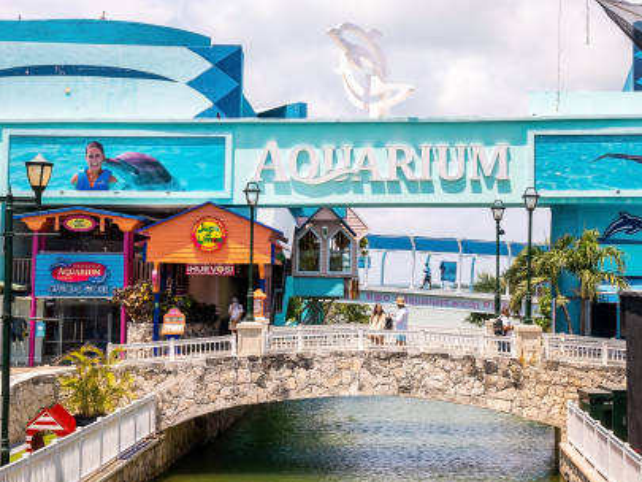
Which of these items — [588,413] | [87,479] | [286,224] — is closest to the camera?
[87,479]

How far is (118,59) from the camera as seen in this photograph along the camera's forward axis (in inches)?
1477

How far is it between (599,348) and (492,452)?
5.11m

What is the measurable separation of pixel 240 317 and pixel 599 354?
13.0 meters

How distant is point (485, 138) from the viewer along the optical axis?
3512 cm

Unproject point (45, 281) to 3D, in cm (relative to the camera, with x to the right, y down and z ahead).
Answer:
(-939, 137, 3417)

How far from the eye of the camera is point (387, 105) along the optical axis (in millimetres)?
36144

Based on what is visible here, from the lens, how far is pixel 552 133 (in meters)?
34.6

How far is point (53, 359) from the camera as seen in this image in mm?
34658

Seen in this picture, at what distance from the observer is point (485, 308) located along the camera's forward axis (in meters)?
52.7

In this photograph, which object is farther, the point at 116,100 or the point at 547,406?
the point at 116,100

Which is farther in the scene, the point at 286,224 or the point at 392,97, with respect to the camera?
the point at 286,224

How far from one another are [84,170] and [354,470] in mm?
16249

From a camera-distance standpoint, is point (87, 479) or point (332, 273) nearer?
point (87, 479)

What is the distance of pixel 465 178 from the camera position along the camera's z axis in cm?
3528

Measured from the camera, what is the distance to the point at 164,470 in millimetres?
26902

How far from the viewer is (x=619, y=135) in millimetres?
34224

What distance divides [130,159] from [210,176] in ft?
9.80

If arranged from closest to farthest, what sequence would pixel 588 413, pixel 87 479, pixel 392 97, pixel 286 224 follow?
pixel 87 479 < pixel 588 413 < pixel 392 97 < pixel 286 224

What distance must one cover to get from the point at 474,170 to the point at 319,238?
7.82 m

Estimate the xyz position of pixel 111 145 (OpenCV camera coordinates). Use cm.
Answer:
(-770, -355, 3659)

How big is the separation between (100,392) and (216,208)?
12.2m

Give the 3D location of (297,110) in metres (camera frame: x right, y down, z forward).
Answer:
(-1.17, -6.48, 48.52)
